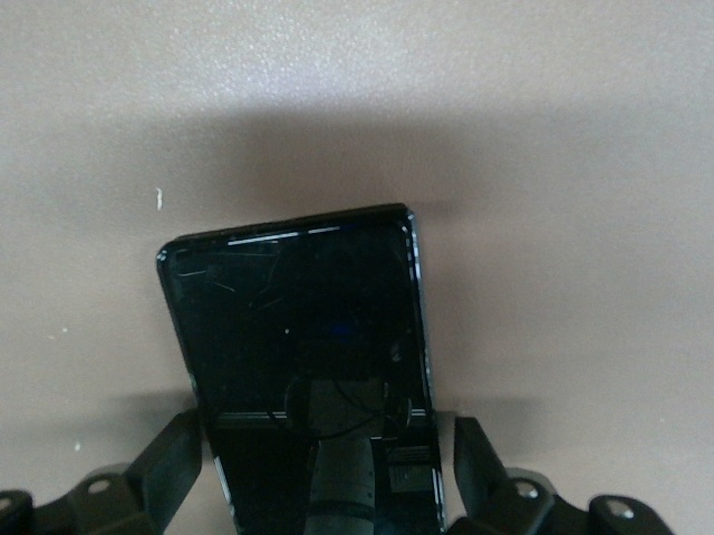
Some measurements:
From the lens, the phone near 295,323 is about 12.0 cm away.
The distance from the surface at 63,101 to the phone near 295,323 is 8.4 cm.
Straight-line distance, the surface at 333,187 to the surface at 155,317: 6.7 cm.
The distance from the camera to the surface at 29,297 is 12.8 cm.
The surface at 63,101 has a depth from the camera of 11.1 cm.
